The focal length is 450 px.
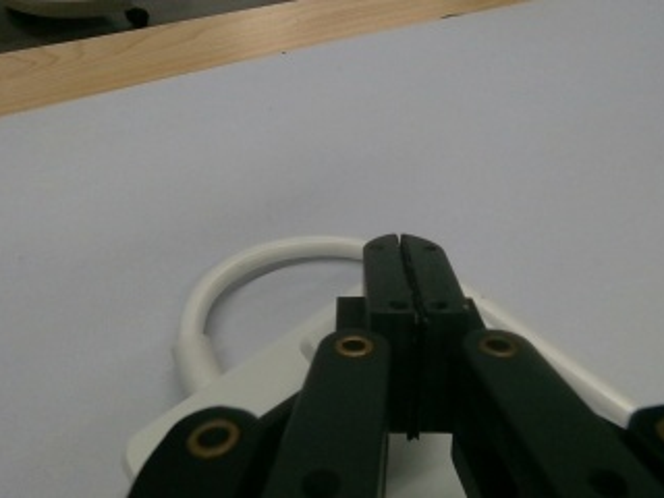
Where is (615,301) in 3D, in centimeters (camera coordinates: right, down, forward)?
(9.6, 1.8, 14.7)

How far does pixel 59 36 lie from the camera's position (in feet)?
4.586

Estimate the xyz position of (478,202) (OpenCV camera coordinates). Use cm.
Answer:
(5.7, -1.8, 17.4)

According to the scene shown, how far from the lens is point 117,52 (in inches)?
10.46

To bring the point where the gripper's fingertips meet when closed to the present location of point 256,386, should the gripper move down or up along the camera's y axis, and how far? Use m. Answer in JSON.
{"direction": "down", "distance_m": 0.024}

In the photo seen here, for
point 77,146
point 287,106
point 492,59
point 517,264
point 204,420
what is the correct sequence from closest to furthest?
point 204,420 → point 517,264 → point 77,146 → point 287,106 → point 492,59

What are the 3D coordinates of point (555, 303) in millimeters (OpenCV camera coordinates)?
(74, 18, 146)

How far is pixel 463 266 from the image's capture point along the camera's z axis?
0.155 m

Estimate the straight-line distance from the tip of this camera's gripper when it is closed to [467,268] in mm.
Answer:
52

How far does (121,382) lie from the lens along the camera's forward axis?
127 mm

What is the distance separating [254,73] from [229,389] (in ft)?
0.546

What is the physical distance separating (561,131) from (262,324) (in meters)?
0.162

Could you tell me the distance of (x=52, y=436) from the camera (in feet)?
0.387

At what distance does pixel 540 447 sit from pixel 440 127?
0.173 metres

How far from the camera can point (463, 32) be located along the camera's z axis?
10.07 inches

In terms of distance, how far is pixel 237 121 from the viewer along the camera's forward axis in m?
0.199

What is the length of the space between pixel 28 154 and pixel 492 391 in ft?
0.640

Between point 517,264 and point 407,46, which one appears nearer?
point 517,264

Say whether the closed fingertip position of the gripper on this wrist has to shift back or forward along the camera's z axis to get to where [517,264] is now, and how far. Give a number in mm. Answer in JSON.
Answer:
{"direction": "forward", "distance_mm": 43}

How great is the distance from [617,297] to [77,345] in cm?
17.2

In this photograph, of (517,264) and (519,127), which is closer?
(517,264)

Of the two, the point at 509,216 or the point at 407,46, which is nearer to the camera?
the point at 509,216

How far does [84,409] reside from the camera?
12.2cm

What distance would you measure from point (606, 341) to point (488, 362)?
99 millimetres

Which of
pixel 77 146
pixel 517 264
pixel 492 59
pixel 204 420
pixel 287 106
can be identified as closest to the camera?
pixel 204 420

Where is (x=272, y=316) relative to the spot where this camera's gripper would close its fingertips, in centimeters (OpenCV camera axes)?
(-3.3, 1.3, 2.8)

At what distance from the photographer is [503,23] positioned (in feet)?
0.866
